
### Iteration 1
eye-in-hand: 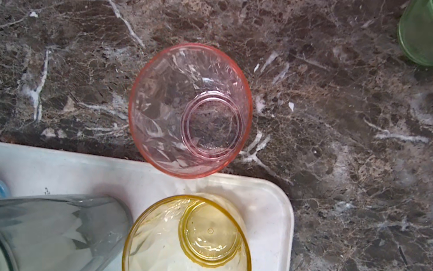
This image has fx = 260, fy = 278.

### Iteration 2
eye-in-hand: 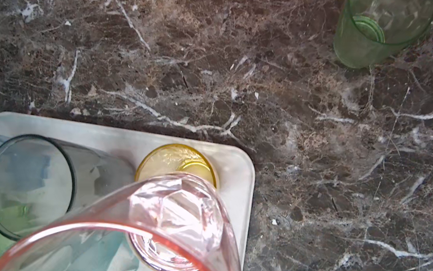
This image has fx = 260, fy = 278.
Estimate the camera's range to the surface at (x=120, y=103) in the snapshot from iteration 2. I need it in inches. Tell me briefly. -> About 14.9 inches from the camera.
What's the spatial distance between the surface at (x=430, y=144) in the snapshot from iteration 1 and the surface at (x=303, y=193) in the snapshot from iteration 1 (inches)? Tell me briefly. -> ~5.0 inches
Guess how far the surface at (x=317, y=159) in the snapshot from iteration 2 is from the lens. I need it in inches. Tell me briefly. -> Approximately 13.0 inches.
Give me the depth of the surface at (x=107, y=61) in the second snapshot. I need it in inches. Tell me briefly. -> 15.3 inches or so.
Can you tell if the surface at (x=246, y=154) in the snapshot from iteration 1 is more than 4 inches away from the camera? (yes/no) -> yes
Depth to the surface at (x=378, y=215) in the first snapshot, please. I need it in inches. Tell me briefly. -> The depth is 9.2 inches.
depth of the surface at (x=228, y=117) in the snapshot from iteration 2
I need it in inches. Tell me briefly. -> Roughly 13.9 inches from the viewpoint.
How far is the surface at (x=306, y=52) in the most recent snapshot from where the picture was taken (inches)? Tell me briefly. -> About 13.6 inches.
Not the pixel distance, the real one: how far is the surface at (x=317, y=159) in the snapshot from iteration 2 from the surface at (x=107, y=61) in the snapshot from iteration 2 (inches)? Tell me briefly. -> I get 12.5 inches.
